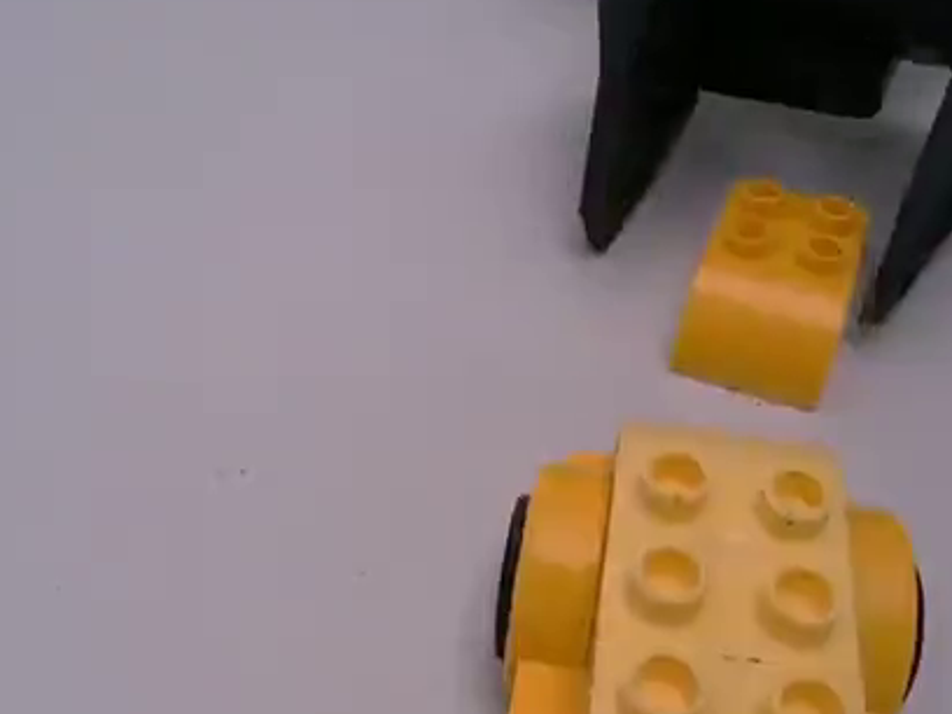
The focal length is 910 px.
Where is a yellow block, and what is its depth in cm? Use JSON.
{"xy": [778, 271], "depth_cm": 19.0}
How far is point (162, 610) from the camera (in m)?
0.155
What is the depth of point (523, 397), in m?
0.192
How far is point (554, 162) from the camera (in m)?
0.254
